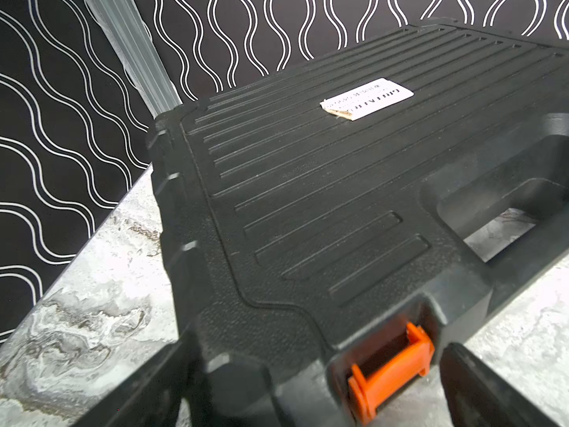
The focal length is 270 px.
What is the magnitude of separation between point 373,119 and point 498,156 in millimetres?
79

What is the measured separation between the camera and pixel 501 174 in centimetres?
14.3

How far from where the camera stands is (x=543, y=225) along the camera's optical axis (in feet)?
0.433

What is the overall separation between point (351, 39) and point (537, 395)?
0.398 metres

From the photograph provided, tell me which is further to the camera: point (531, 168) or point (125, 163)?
point (125, 163)

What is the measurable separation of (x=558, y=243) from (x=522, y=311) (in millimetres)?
50

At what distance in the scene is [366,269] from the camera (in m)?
0.105

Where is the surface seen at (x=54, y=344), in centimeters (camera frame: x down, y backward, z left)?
(8.8, -21.2, 16.2)

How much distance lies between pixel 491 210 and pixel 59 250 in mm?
417

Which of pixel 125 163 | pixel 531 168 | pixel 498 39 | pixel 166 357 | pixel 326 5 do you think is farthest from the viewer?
pixel 125 163

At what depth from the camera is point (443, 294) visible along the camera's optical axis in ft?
0.309

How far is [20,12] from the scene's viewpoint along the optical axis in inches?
11.74

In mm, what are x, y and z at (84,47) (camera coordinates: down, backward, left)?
(-192, -359, 244)

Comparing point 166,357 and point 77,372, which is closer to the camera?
point 166,357

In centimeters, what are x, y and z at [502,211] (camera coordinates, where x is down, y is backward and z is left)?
(-0.1, -16.6, -15.0)

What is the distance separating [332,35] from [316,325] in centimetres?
38.6

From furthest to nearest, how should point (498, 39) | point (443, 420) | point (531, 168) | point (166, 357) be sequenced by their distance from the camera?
1. point (498, 39)
2. point (531, 168)
3. point (443, 420)
4. point (166, 357)

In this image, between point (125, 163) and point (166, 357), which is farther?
point (125, 163)

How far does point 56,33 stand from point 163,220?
12.61 inches

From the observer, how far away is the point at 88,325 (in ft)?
0.711

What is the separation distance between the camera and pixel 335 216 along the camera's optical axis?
127 mm

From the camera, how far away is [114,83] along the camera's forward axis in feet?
1.305

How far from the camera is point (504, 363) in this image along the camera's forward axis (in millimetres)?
136
